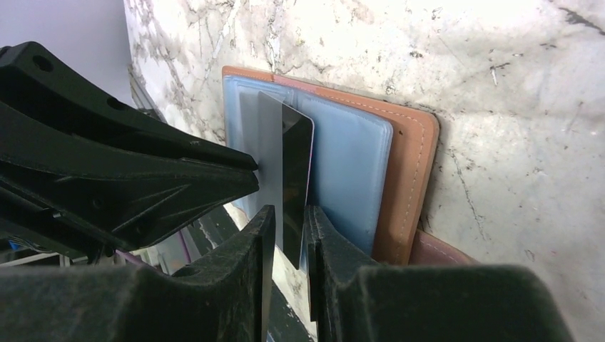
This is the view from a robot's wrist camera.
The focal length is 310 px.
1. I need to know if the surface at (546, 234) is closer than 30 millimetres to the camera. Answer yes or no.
No
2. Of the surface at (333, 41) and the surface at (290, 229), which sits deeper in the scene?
The surface at (290, 229)
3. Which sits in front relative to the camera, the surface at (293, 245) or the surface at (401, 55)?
The surface at (401, 55)
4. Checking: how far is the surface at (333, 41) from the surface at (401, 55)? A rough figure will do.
35 millimetres
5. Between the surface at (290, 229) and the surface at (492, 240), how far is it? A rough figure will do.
101 millimetres
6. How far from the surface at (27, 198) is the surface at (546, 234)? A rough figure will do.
191 millimetres
